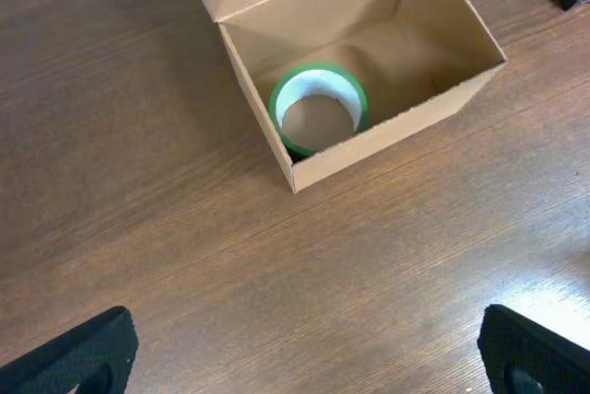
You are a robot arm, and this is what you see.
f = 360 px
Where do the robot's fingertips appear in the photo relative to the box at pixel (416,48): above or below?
below
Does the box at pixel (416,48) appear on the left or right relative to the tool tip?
right
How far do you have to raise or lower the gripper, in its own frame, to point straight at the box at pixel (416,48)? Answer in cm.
up: 4.9 cm
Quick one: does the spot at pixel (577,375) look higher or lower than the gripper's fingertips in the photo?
lower
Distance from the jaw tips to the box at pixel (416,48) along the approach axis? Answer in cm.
34.6 cm
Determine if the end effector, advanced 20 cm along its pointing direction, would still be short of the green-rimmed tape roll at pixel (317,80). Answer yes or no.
yes
